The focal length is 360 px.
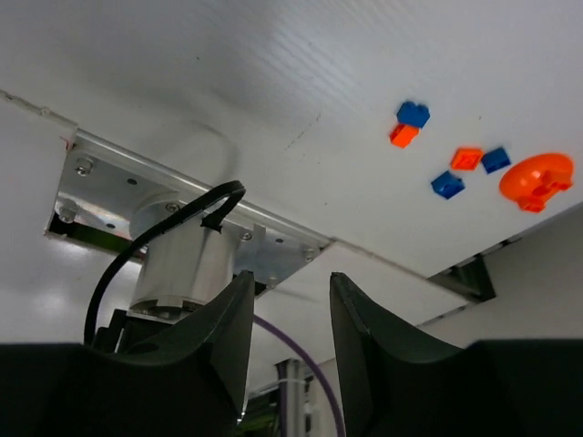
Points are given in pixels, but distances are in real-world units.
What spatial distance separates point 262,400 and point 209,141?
0.642 metres

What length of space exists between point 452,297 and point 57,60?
0.388 m

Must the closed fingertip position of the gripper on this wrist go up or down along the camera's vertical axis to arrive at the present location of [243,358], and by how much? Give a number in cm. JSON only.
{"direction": "down", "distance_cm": 2.2}

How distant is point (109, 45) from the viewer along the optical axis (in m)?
0.179

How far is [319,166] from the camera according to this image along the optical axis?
0.806ft

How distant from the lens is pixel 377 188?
263mm

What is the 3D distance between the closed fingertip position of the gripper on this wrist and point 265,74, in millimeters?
111

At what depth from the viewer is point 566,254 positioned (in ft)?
1.106

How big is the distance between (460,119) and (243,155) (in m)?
0.137

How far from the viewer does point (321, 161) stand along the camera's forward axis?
0.793 feet

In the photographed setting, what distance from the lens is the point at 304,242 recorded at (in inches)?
11.87

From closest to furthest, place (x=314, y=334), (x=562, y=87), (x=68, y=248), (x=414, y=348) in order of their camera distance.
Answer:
(x=414, y=348), (x=562, y=87), (x=68, y=248), (x=314, y=334)

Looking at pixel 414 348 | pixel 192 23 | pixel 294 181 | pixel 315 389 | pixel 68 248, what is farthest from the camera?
pixel 315 389

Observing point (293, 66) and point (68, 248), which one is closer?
point (293, 66)

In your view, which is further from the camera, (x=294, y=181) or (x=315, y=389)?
(x=315, y=389)

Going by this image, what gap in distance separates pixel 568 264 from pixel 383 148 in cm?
23.9

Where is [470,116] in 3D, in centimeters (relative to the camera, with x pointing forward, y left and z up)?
(21.3, -10.3, 6.4)

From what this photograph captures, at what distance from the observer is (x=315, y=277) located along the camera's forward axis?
35.2 centimetres

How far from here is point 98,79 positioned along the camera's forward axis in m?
0.194

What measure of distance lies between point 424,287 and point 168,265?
257mm

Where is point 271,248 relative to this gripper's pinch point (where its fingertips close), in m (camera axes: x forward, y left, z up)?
(0.142, 0.018, 0.001)

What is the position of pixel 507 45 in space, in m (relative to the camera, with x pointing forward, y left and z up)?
(0.179, -0.106, 0.090)

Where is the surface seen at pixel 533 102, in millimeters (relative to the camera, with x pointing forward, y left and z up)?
(206, -136, 70)

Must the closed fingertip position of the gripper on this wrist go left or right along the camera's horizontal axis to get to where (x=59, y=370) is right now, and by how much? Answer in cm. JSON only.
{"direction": "left", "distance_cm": 1.9}

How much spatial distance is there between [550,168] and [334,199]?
0.482ft

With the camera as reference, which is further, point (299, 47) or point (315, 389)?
point (315, 389)

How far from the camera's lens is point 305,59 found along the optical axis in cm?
18.6
